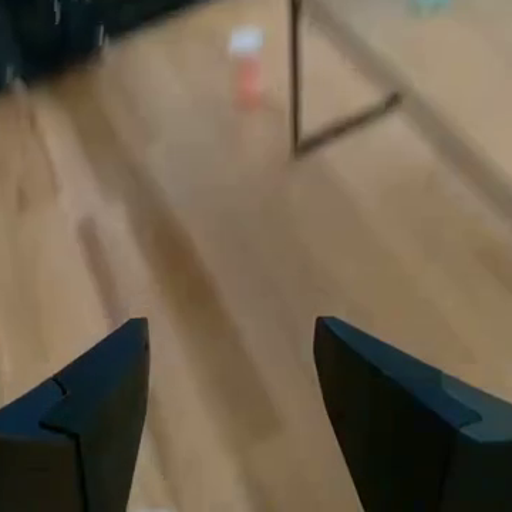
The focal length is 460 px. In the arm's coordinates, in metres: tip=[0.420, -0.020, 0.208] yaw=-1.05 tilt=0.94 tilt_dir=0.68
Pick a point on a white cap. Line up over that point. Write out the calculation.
White cap: pixel (248, 37)
Spot straight below the gripper: (285, 464)
Offset right in the image ~ 0.006 m (measured parallel to the ground, though from here the point appears left of the landing spot)
Offset up in the image ~ 0.325 m
Image right, in the arm's axes = (cos(yaw), sin(yaw)) = (cos(-1.05), sin(-1.05)) = (0.498, -0.867)
Image up, in the arm's axes = (-sin(yaw), cos(yaw)) = (0.867, 0.498)
Move = offset right * image right + offset up * image up = 0.006 * (0.498, -0.867) + 0.325 * (0.867, 0.498) = (0.285, 0.157) m
New position = tip + move = (0.420, -0.020) + (0.285, 0.157) = (0.705, 0.137) m
Distance to move = sqrt(0.285**2 + 0.157**2) = 0.325 m
Already lined up (within 0.02 m)? 0.325 >= 0.02, so no
